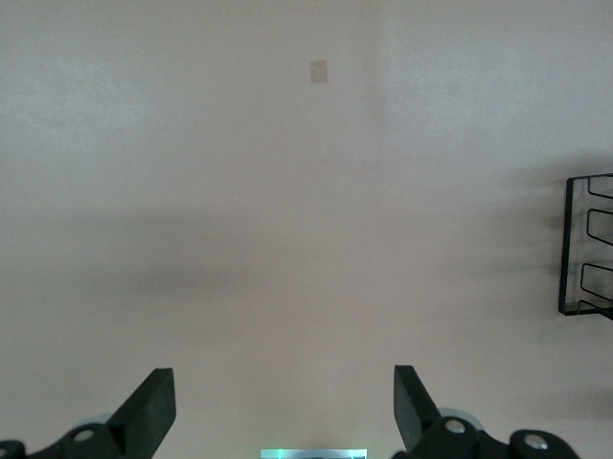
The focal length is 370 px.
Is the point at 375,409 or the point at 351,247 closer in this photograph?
the point at 351,247

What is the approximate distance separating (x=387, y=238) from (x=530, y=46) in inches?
13.33

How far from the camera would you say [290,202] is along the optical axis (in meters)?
0.567

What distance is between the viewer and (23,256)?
582 mm

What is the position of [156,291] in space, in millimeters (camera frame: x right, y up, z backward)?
(-246, -93, -596)

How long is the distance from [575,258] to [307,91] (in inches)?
19.53

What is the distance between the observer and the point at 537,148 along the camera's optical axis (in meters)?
0.552

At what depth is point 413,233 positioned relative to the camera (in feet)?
1.901

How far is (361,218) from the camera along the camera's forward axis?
0.573 meters

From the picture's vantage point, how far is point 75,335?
2.009 feet

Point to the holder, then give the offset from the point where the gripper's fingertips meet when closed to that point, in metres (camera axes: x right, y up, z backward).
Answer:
(586, 249), offset (0.452, 0.038, -0.421)

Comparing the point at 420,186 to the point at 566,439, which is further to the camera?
the point at 566,439

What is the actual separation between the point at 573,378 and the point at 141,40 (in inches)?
34.48

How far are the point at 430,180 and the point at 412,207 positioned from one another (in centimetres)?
4.8

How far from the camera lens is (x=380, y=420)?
0.652 m

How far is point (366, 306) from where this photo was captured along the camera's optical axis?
1.985 ft

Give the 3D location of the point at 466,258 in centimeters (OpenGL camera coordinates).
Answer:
(25.0, -4.0, -58.9)

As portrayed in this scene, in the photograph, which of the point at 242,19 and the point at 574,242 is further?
the point at 574,242
